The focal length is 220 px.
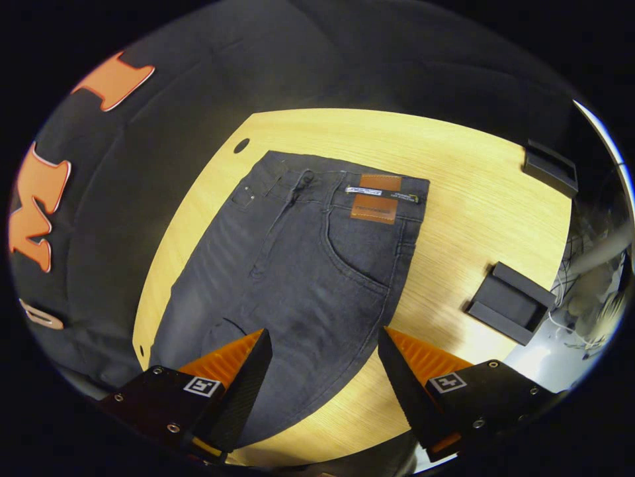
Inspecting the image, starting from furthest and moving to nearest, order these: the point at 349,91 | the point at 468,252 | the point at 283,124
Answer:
the point at 349,91 → the point at 283,124 → the point at 468,252

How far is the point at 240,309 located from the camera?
24.3cm

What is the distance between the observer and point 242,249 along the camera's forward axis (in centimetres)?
28.5

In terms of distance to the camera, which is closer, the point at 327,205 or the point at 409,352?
the point at 409,352

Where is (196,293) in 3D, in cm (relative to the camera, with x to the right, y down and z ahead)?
(-21.0, 10.6, 31.4)

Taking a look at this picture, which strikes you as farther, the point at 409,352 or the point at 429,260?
the point at 429,260

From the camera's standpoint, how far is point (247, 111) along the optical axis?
1.587 feet

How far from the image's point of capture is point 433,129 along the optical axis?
8.32 inches

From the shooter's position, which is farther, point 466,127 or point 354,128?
point 354,128

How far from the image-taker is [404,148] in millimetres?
224

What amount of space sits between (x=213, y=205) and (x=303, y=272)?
0.987 ft

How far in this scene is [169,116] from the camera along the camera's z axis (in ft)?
1.079

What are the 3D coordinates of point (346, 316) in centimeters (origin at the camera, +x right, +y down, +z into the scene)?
(2.5, 7.7, 17.2)

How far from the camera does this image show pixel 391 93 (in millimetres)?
467

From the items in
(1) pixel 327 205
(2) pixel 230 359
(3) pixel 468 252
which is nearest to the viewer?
(2) pixel 230 359

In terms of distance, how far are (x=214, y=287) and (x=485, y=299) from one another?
34.4 cm

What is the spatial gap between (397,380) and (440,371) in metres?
0.027

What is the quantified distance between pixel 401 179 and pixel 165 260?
1.879 ft

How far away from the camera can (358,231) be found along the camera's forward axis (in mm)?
193

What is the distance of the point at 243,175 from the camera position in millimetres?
374

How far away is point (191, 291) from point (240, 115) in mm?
524

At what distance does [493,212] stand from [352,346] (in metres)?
0.194

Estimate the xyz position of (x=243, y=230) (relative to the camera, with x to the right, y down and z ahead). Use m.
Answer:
(-0.111, -0.014, 0.302)
